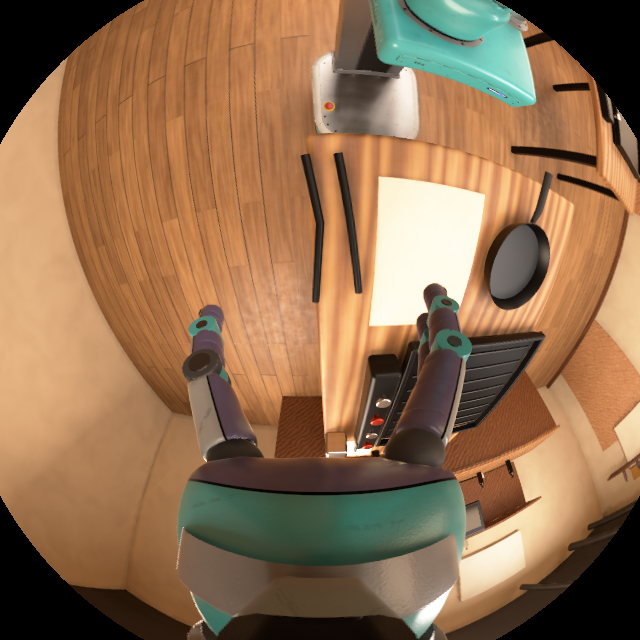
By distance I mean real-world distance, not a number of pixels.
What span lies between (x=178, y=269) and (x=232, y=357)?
0.834 metres

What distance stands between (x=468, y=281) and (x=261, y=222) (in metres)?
1.027

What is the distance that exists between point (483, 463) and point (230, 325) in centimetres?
234.5

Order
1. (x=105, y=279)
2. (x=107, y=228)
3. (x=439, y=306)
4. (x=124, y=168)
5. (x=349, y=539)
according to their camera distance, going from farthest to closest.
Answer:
(x=105, y=279) > (x=107, y=228) > (x=124, y=168) > (x=439, y=306) > (x=349, y=539)

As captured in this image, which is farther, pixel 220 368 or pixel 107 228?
pixel 107 228

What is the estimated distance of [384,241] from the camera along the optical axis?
1.402 feet

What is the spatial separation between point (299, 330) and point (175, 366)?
54.60 inches

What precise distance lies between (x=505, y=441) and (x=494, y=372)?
59.98 inches

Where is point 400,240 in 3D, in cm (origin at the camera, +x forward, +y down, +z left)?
(42.4, -16.8, -17.0)

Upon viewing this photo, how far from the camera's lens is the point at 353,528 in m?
0.023

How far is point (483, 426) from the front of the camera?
1493mm

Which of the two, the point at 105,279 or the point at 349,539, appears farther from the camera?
the point at 105,279

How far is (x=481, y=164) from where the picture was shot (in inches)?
11.85

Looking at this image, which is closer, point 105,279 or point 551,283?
point 551,283

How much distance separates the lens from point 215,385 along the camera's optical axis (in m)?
0.069

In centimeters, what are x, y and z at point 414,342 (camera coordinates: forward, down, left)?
(55.9, 6.1, -25.7)

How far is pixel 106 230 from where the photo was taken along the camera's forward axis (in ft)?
3.273

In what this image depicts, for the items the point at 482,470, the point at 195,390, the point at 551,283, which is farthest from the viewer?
the point at 482,470

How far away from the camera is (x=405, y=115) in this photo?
1.844 feet

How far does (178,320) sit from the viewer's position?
149.1 cm

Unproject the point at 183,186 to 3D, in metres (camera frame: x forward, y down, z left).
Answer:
(0.923, -0.762, 0.779)

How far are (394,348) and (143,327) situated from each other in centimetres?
203.9

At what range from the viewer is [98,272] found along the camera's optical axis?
119.3cm
